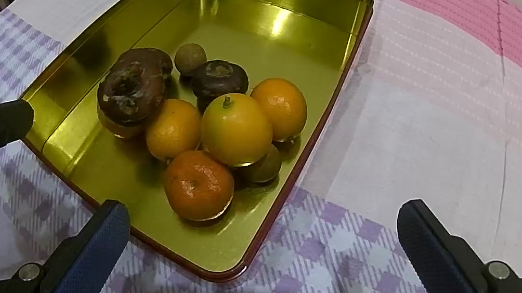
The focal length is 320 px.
[request] Where is the wrinkled dark brown fruit at <218, 77> vertically in the frame compared to the round yellow-orange citrus fruit at <235, 124>, up or down?
[reply] Up
[request] Given the orange at <197, 185>, is the round yellow-orange citrus fruit at <235, 124> down or up from it in the picture?
[reply] Up
[request] Considering only width, is the round yellow-orange citrus fruit at <235, 124> narrow enough to pass between fingers opened to 9 centimetres?
[reply] Yes
[request] Is the orange at <197, 185> narrow enough for the robot's fingers, which open to 9 centimetres?
[reply] Yes
